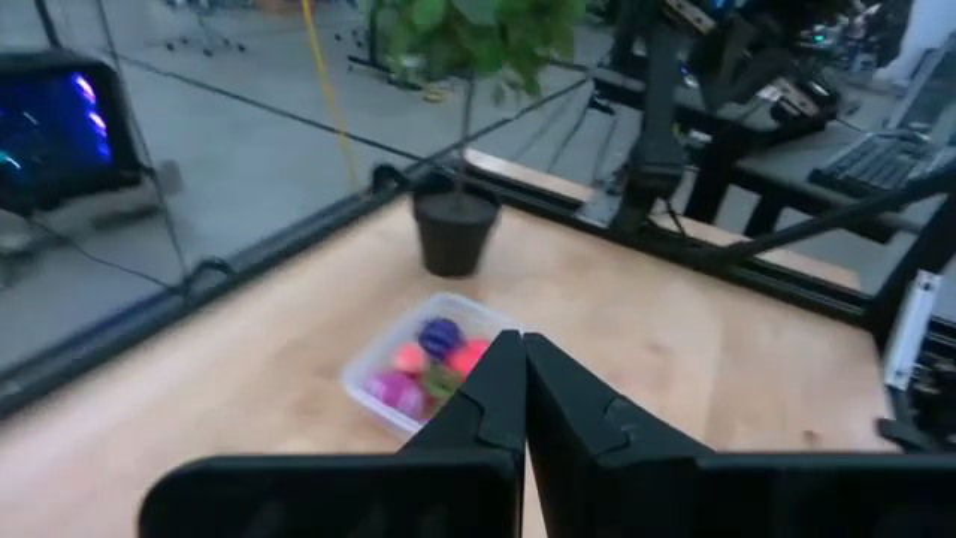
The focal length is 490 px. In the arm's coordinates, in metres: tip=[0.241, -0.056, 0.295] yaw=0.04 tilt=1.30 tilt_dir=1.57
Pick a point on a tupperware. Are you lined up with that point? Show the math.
Tupperware: at (421, 363)
Spot straight below the gripper: below the picture
Error right in the picture ≈ -0.030 m
Error up in the picture ≈ 0.249 m
Picture right, in the arm's axes = (cos(yaw), sin(yaw)) = (cos(0.04), sin(0.04)) = (0.999, 0.040)
Picture up, in the arm's axes = (-sin(yaw), cos(yaw)) = (-0.040, 0.999)
Move = error right × picture right + error up × picture up = -0.030 × (0.999, 0.040) + 0.249 × (-0.040, 0.999) = (-0.040, 0.248) m
New position = tip + move = (0.241, -0.056) + (-0.040, 0.248) = (0.201, 0.192) m
Length of the move = √((-0.040)² + 0.248²) = 0.251 m
Lined up (within 0.02 m)? 0.251 ≥ 0.02, so no
